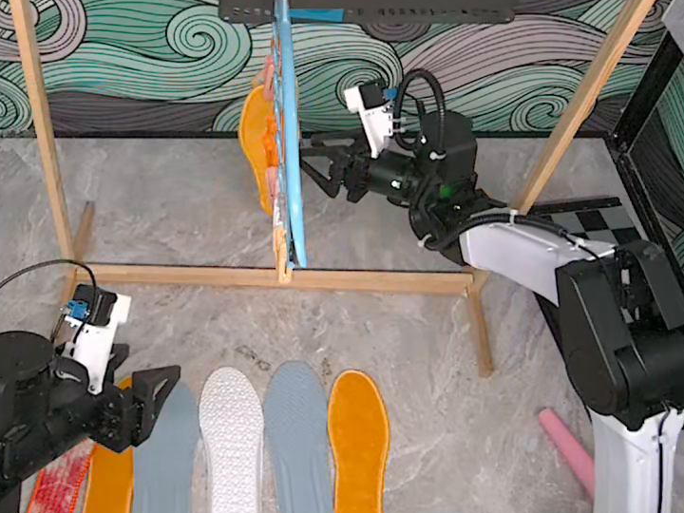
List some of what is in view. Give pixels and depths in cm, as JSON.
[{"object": "white insole", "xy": [232, 420], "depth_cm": 89.7}]
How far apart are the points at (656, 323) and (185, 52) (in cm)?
81.6
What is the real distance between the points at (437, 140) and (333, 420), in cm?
38.9
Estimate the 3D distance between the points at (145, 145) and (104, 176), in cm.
9.1
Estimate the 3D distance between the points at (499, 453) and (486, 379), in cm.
9.9
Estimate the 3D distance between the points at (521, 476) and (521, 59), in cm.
66.2
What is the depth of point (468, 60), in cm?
116.8
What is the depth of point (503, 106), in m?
1.240
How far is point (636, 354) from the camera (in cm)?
55.8
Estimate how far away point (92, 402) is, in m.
0.624
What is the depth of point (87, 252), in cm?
108.6
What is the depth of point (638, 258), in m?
0.577
